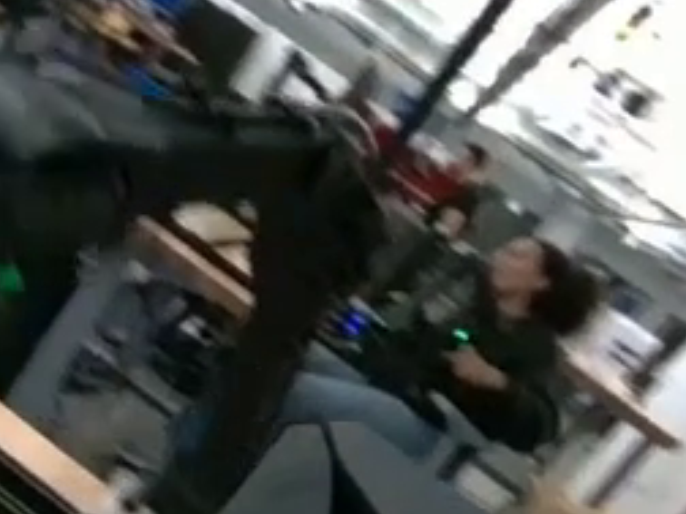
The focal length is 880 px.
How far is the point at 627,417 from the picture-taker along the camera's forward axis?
4.425 m

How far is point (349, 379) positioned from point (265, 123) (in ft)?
7.933

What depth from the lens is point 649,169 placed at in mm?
5358

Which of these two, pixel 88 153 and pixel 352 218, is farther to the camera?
pixel 352 218

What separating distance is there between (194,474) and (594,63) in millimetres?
5147

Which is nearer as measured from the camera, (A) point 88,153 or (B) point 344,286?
(A) point 88,153

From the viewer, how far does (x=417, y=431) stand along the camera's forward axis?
2792 mm

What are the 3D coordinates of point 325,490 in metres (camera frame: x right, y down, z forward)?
(-0.002, 0.022, 0.084)

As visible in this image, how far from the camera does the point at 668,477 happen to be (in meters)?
4.738

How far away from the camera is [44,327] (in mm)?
2660

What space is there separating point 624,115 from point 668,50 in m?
0.418

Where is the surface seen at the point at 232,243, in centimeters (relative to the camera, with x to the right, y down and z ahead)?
(-34.4, -4.0, 269.2)

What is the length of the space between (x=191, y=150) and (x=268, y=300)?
0.187 metres

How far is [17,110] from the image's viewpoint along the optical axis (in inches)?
12.88

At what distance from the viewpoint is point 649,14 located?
206.64 inches

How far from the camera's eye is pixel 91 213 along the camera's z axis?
1.105 feet

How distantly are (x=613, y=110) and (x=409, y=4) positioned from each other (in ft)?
4.386

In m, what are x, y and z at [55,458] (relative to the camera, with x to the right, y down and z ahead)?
(-0.292, 0.204, 0.857)

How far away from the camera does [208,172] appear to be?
41.3 centimetres

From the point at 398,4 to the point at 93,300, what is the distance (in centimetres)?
324.0
